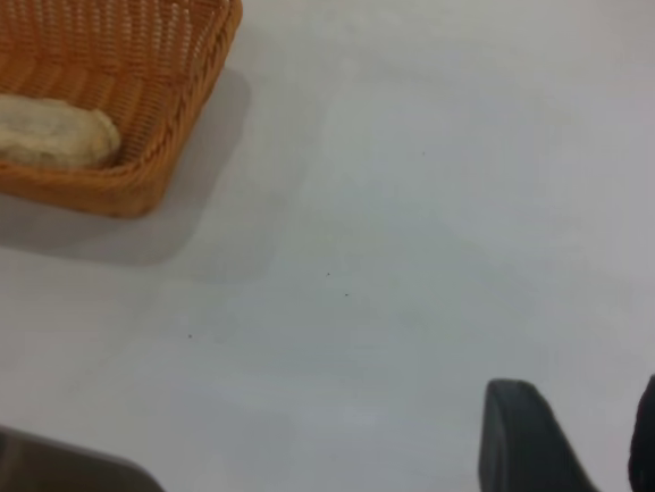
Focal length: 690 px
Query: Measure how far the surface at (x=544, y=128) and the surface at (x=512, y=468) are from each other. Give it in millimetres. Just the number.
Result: 513
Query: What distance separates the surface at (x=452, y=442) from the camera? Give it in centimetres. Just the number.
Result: 43.0
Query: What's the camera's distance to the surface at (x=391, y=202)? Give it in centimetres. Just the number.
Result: 52.4
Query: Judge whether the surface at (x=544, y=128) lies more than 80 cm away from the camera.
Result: No
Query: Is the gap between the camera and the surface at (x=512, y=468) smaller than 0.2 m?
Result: Yes
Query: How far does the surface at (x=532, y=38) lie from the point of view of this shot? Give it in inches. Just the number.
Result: 24.7
